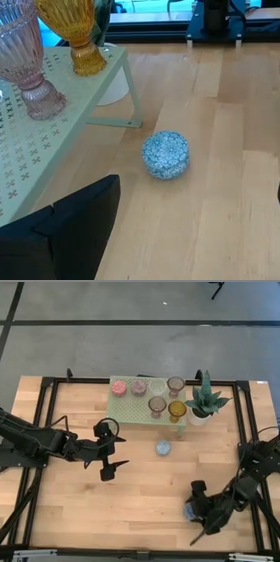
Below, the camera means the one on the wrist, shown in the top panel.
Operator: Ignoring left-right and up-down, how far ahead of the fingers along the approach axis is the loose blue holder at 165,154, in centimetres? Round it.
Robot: 20 centimetres
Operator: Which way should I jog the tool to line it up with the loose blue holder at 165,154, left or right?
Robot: left
